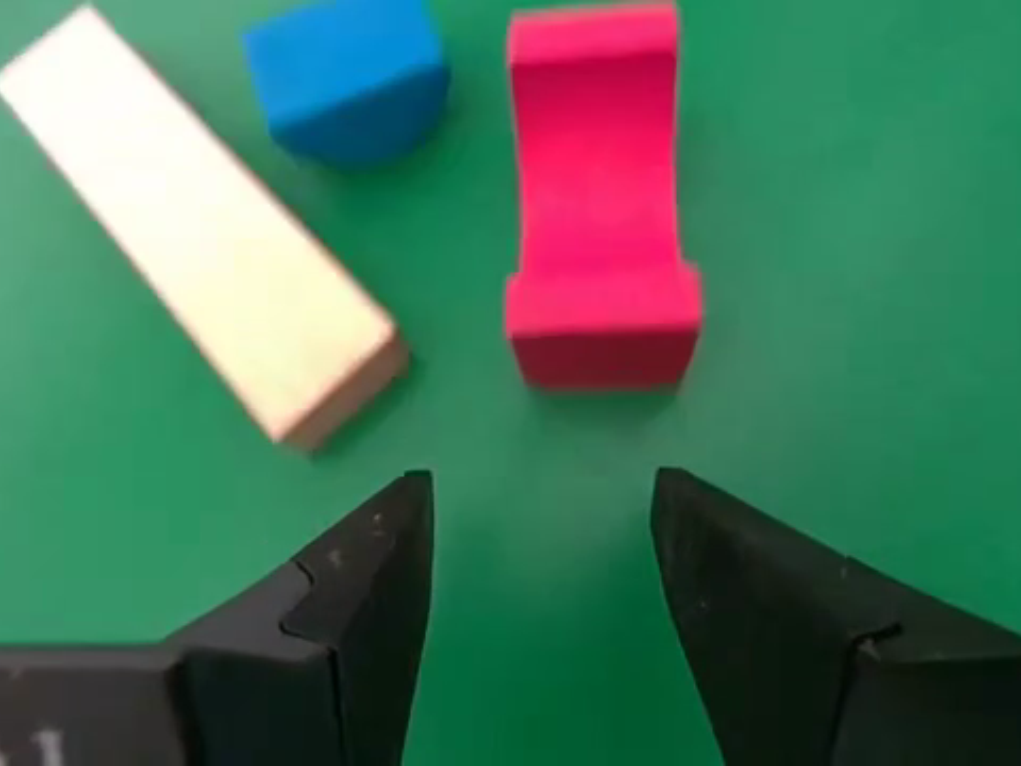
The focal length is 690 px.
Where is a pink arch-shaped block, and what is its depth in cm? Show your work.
Position in the image: (596, 213)
Opposite edges: (520, 195), (675, 195)
Apparent size = 675 − 520 = 155 px
Real size ≈ 2.7 cm
Depth = focal length × real size ÷ apparent size = 690 × 2.7 ÷ 155 = 12.0 cm
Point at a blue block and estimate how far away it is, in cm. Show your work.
Position in the image: (349, 77)
Opposite edges: (253, 91), (448, 73)
Apparent size = √((448 − 253)² + (91 − 73)²) = 196 px
Real size ≈ 4.1 cm
Depth = focal length × real size ÷ apparent size = 690 × 4.1 ÷ 196 = 14.4 cm
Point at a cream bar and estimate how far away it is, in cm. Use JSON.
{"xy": [196, 224], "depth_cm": 14.3}
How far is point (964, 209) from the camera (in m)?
0.136
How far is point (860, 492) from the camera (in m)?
0.122
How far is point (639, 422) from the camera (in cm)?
13.2
